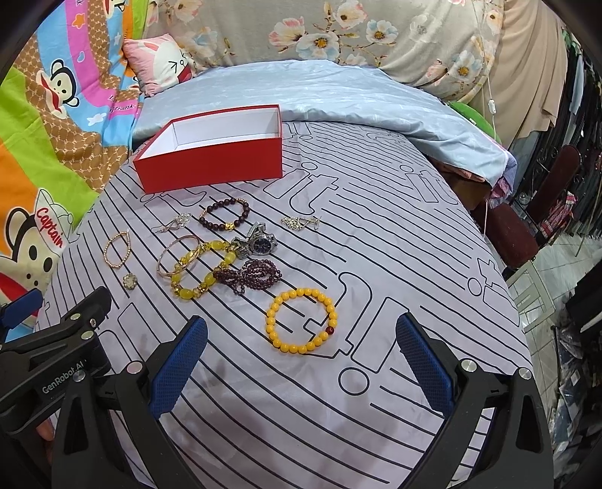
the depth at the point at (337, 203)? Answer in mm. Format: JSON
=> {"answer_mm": 300}
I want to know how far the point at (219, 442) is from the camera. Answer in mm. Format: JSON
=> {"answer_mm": 128}
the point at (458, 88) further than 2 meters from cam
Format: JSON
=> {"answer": false}
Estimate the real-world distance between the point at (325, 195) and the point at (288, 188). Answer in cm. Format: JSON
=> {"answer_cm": 5.2}
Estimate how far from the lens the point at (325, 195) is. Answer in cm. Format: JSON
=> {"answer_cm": 30.9}
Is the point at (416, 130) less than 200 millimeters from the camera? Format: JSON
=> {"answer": false}
